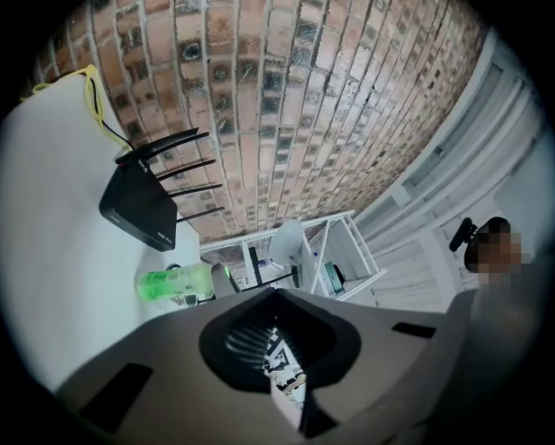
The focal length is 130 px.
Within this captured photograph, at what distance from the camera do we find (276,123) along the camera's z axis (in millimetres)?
352

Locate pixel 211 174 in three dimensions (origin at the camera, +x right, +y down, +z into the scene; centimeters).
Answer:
(-24.4, -17.5, 44.0)

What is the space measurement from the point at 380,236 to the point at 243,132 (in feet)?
6.423

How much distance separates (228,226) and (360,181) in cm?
95.9

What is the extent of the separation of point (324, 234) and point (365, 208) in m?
0.829

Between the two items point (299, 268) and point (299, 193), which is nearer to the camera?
point (299, 268)

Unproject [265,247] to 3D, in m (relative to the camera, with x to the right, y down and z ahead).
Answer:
(-0.136, 0.278, 1.452)

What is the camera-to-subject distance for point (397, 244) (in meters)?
1.274

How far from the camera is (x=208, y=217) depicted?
656 millimetres

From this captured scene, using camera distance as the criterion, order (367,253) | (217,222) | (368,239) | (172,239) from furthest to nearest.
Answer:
(368,239)
(367,253)
(217,222)
(172,239)

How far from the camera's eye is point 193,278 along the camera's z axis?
24.0cm

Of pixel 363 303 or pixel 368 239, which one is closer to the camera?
pixel 368 239

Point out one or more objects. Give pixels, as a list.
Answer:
- yellow cable (91,71)

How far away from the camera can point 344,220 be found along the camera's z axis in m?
1.189

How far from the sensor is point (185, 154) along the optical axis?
0.334 meters

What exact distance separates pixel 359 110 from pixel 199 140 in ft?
1.873

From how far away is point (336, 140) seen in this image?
0.473 meters

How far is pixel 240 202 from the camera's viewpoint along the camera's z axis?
64.1 cm
